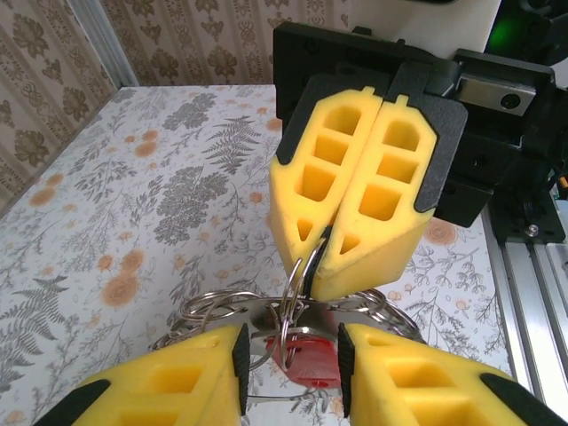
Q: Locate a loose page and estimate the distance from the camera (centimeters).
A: loose page not found
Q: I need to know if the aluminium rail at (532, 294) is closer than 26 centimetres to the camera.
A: no
